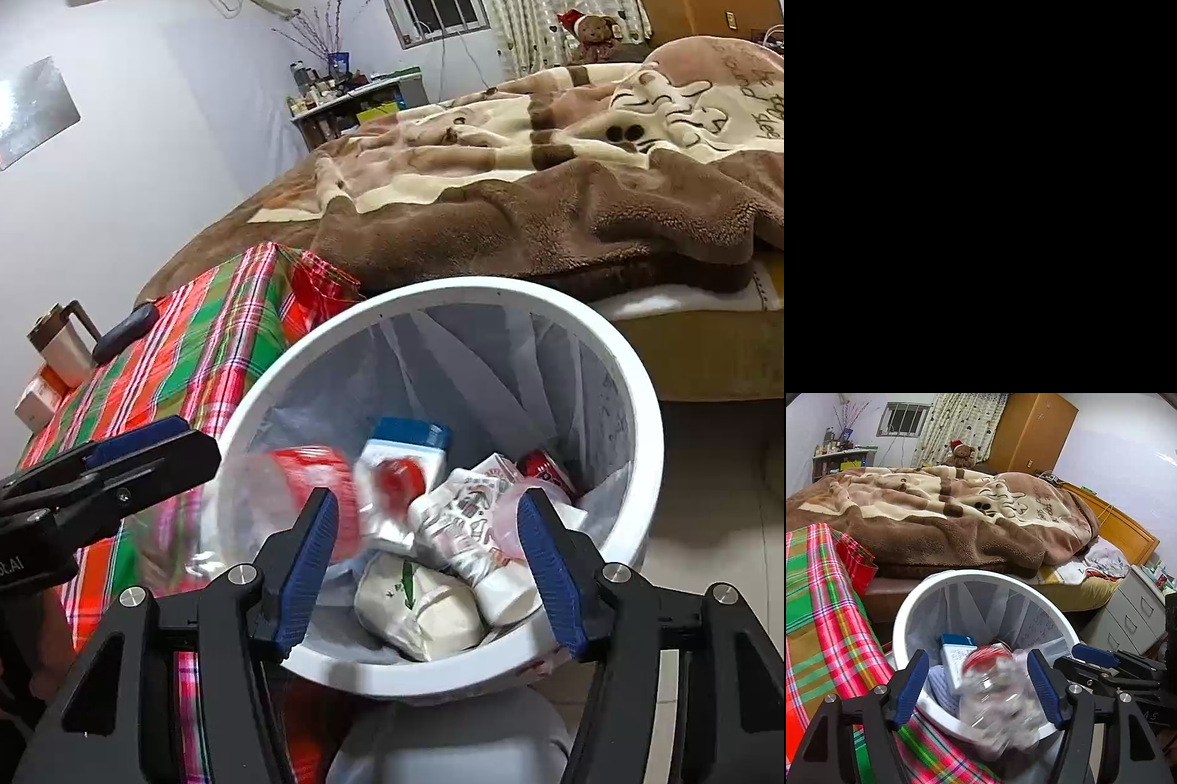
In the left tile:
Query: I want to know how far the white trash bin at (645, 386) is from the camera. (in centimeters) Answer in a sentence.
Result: The white trash bin at (645, 386) lies at roughly 14.6 cm from the camera.
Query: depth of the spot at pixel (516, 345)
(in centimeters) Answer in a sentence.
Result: The depth of the spot at pixel (516, 345) is 24.9 cm.
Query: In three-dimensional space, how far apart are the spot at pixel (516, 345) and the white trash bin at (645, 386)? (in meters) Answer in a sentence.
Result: Measured point to point, the spot at pixel (516, 345) and the white trash bin at (645, 386) are 0.110 m apart.
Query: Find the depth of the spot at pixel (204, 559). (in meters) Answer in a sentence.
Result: Looking through the camera, the spot at pixel (204, 559) is about 0.170 m away.
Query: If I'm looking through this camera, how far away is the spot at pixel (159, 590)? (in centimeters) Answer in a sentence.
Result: The estimated depth of the spot at pixel (159, 590) from the camera is 17.7 cm.
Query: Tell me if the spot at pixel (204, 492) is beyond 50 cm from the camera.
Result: No.
